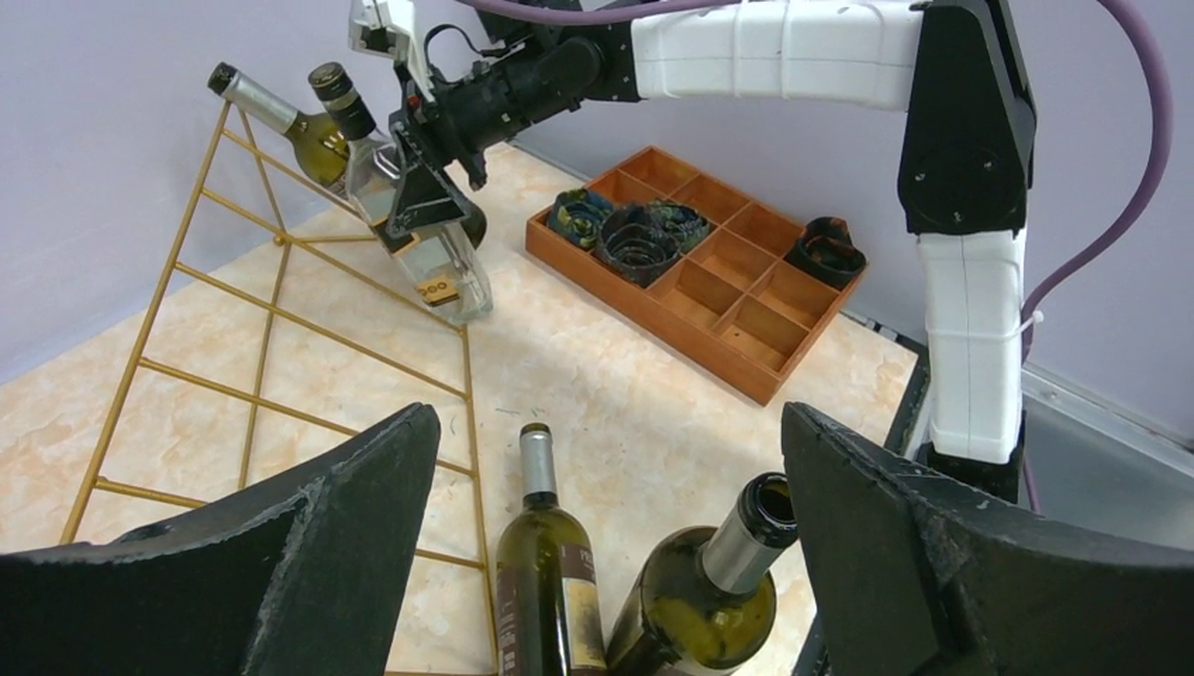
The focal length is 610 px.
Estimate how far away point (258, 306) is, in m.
0.646
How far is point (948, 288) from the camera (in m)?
0.390
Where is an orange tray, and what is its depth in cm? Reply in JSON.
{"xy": [735, 309], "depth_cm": 68.5}
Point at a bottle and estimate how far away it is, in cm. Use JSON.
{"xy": [694, 623], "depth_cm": 30.1}
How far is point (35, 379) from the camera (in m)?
0.554
